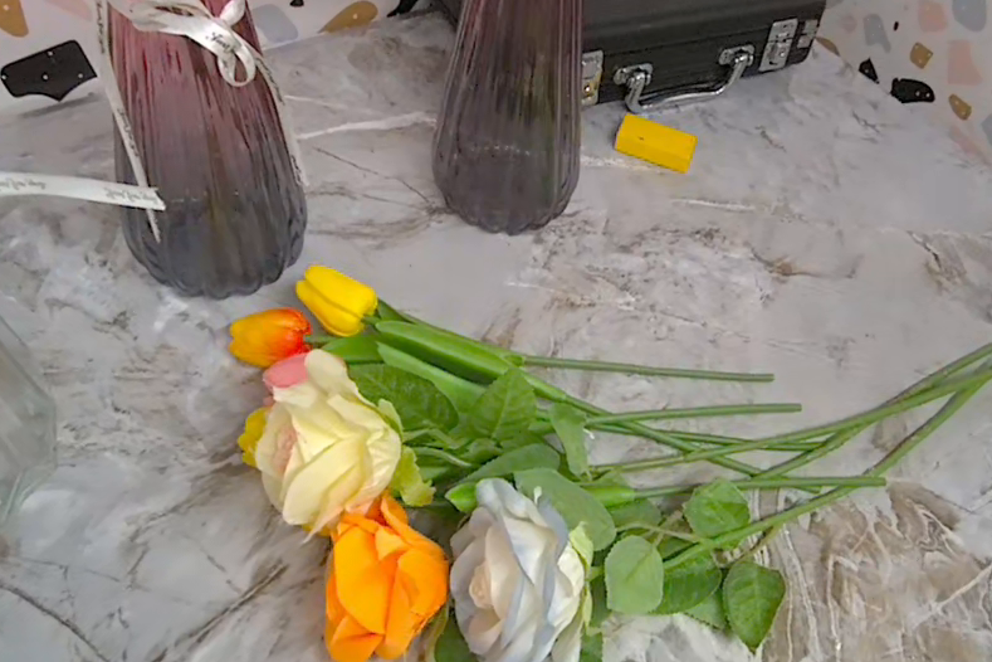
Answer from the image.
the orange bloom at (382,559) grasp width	5 centimeters.
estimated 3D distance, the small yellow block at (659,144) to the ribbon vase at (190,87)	35 centimeters.
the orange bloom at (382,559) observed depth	38 centimeters.
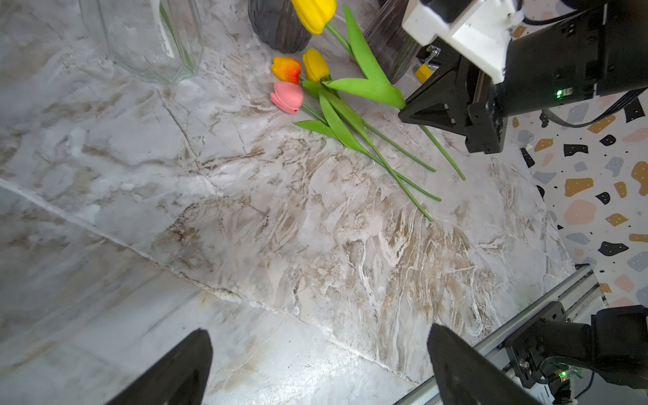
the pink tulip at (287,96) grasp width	4 centimeters.
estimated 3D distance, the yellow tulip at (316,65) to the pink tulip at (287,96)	6 centimeters.
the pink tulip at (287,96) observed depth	30 centimeters.
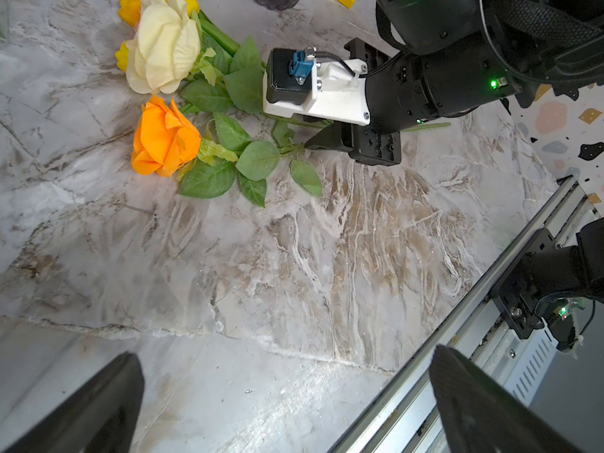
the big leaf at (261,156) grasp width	4 centimeters.
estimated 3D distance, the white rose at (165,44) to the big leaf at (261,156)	12 centimeters.
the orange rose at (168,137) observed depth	25 centimeters.
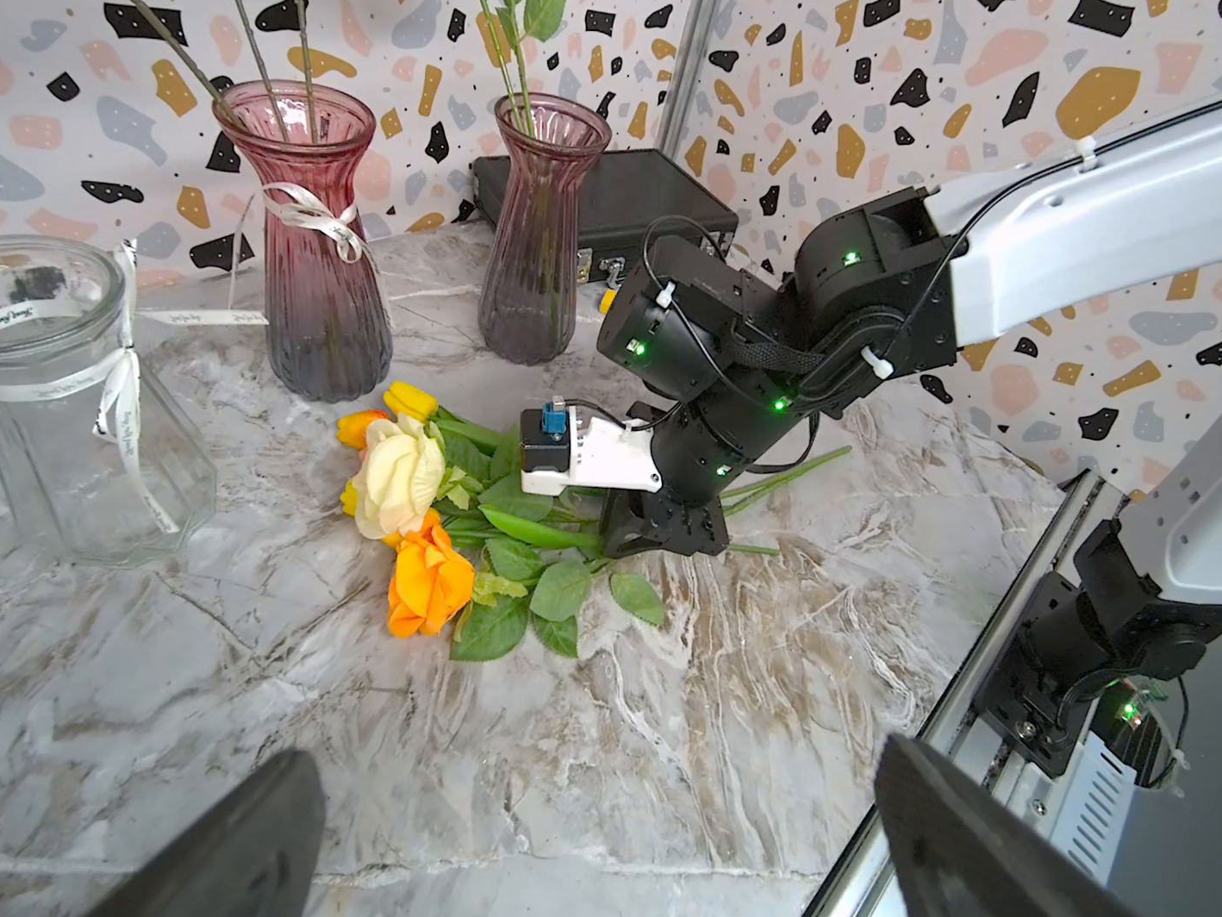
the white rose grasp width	5 centimeters.
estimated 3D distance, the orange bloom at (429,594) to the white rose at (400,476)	8 centimeters.
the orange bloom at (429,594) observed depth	38 centimeters.
